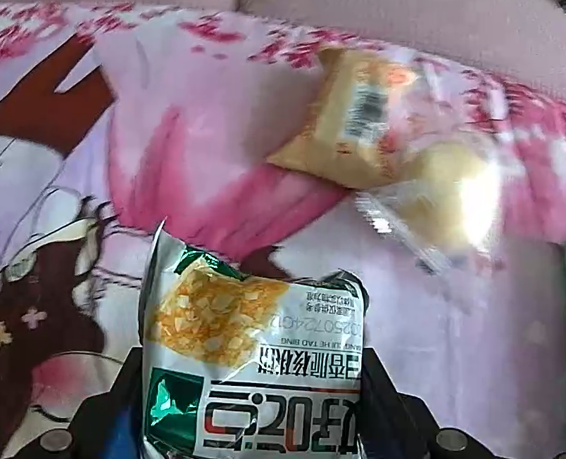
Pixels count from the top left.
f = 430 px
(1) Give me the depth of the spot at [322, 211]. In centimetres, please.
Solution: The spot at [322, 211] sits 23 cm from the camera.
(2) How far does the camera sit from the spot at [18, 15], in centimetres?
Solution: From the viewpoint of this photo, the spot at [18, 15] is 29 cm away.
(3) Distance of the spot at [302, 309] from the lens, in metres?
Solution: The spot at [302, 309] has a depth from the camera of 0.11 m.
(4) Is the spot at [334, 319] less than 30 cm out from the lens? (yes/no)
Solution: yes
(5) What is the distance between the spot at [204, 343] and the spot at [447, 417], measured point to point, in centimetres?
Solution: The spot at [204, 343] and the spot at [447, 417] are 14 cm apart.
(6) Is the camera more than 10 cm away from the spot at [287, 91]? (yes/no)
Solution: yes
